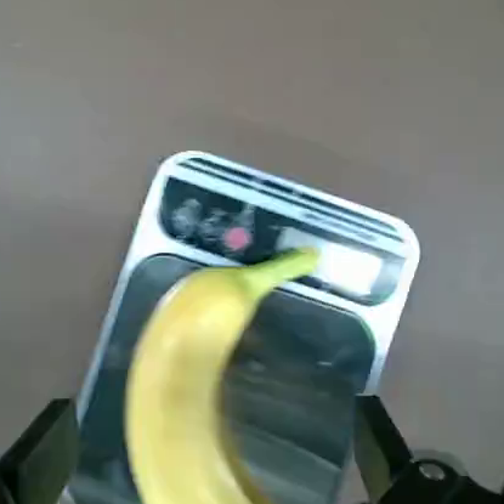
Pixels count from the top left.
> How far apart are the jaw tips and the banana? Reply in plain English.
The fingertips are 2.8 inches from the banana.
> The scale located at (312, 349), left of the hand or right of it? Reply in plain English.
For the scale, it's right.
> Robot self-check: advance 9 inches in gripper direction; still short of the scale? Reply YES or NO.
NO
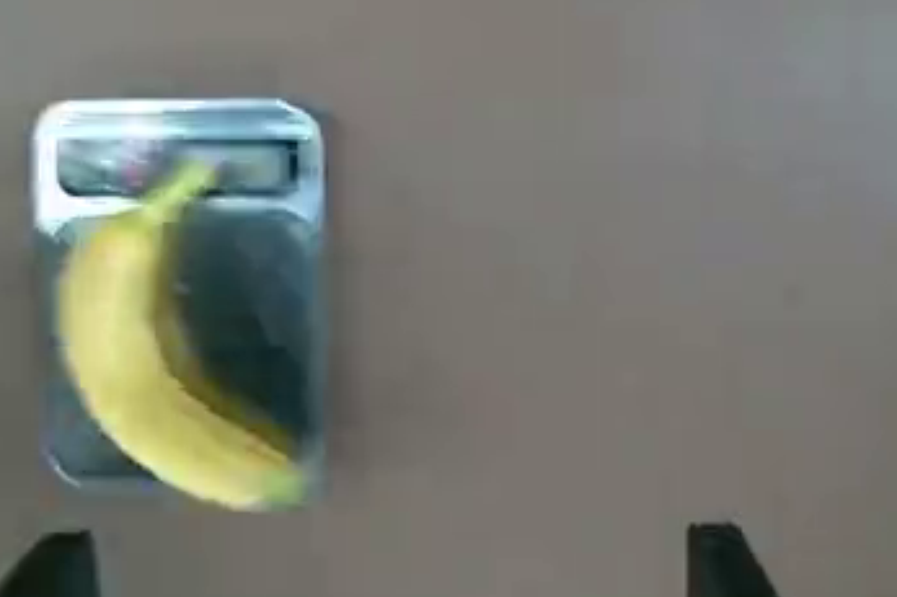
> How far apart are the jaw tips and the scale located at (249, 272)? Reply in plain English.
The fingertips are 14.7 inches from the scale.
> The banana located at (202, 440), left of the hand or right of it? Reply in plain English.
For the banana, it's left.
> Robot self-check: advance 8 inches in gripper direction; still short of the banana? Reply YES or NO.
YES
